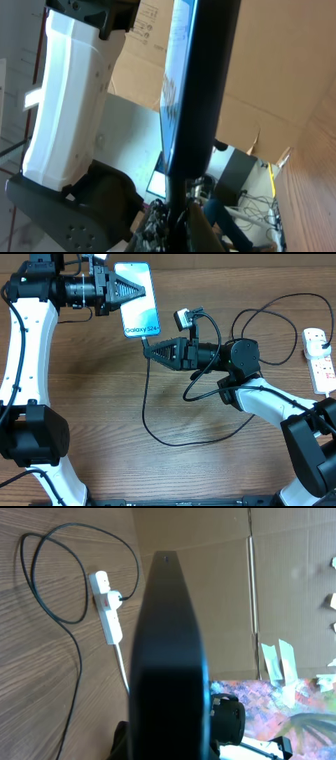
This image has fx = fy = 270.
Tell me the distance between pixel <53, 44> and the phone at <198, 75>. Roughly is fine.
Around 10 inches, point to point.
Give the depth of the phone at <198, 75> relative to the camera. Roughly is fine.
Looks like 2 inches.
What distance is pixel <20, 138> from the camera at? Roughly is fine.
Looks like 152 inches.
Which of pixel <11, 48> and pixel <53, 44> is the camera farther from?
Pixel <11, 48> is more distant.
